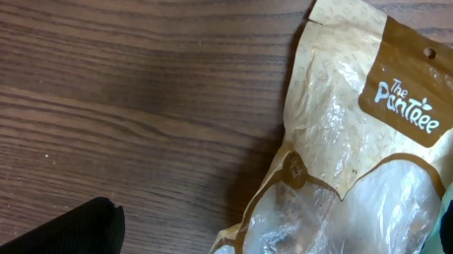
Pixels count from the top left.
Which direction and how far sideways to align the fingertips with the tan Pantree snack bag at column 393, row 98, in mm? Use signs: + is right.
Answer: 70
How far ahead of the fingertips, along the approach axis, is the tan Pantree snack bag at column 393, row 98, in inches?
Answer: 3.7
